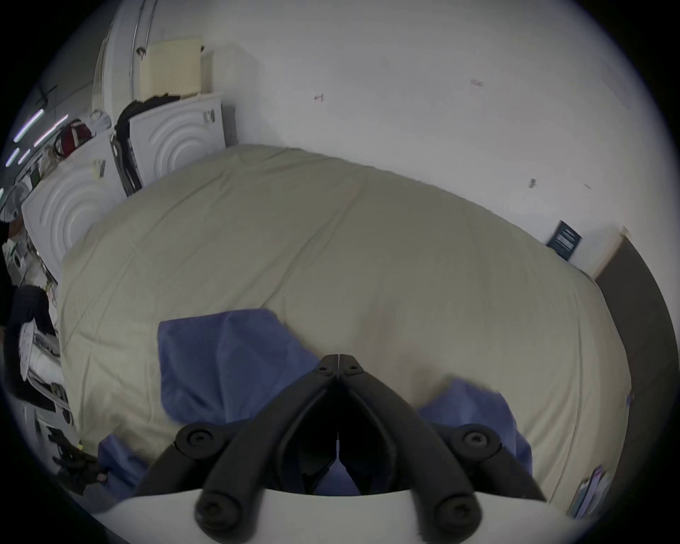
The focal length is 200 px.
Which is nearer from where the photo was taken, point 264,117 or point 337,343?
point 337,343

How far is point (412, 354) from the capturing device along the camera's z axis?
223mm

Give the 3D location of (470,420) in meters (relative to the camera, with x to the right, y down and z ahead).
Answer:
(0.146, 0.165, 0.152)

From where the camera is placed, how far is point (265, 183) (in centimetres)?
50.6

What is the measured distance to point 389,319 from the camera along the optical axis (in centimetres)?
25.4

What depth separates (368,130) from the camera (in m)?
0.709

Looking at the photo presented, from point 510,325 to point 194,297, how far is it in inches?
20.00

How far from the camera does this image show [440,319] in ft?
0.852

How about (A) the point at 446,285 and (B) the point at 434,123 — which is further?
(B) the point at 434,123

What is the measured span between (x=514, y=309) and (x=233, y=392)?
45.7 cm

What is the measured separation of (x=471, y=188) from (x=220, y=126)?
134.0cm

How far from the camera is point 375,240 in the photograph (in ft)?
1.195

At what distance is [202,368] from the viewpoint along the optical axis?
0.178m

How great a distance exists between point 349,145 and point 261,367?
0.909 meters

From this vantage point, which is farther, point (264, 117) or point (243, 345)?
point (264, 117)

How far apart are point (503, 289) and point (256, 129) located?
1335 mm

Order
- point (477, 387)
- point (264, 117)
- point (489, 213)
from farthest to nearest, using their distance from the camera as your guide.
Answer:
point (264, 117) → point (489, 213) → point (477, 387)

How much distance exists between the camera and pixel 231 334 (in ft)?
0.695

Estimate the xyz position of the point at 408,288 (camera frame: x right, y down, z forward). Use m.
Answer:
(0.103, 0.024, 0.293)

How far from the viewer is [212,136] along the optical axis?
817mm

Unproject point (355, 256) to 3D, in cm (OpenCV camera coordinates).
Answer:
(2.4, -2.7, 32.9)

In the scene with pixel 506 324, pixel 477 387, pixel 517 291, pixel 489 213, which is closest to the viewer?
pixel 477 387

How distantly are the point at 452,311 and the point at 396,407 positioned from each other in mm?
256
